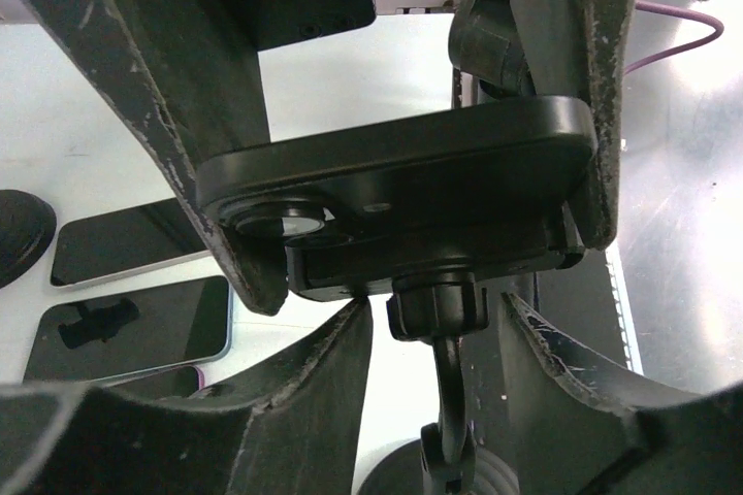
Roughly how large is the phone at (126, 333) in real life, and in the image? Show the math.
Physical size: about 14.8 cm
Endpoints: (32, 350), (230, 315)
Size in pixels = sqrt((230 - 32)^2 + (350 - 315)^2) = 201 px
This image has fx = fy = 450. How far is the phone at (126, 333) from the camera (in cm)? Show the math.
Distance from the camera = focal length * physical size / size in pixels = 450 * 14.8 / 201 = 33.1 cm
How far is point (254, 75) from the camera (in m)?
0.122
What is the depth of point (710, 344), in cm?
31.7
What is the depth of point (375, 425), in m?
0.301
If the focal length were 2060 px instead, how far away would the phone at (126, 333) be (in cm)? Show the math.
Distance from the camera = focal length * physical size / size in pixels = 2060 * 14.8 / 201 = 151.7 cm
